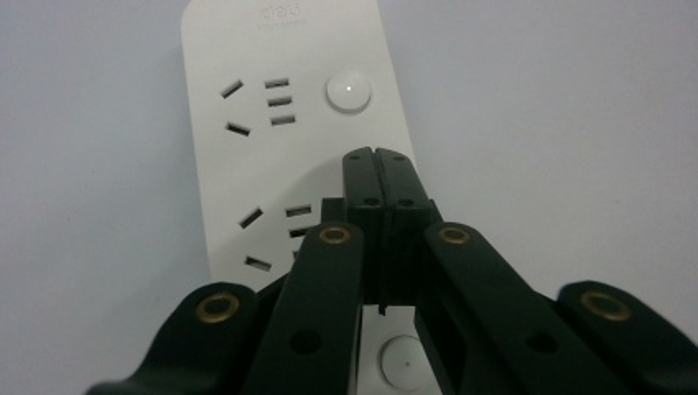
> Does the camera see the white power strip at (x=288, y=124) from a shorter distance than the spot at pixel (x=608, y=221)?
yes
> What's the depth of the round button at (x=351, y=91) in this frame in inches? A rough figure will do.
5 inches
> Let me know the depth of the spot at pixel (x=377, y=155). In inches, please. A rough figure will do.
4 inches
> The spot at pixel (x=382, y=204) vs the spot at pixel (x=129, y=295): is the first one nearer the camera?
yes
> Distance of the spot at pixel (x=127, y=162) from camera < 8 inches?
yes
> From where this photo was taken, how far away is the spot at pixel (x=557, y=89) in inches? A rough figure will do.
6 inches
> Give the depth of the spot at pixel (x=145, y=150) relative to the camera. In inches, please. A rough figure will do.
6 inches
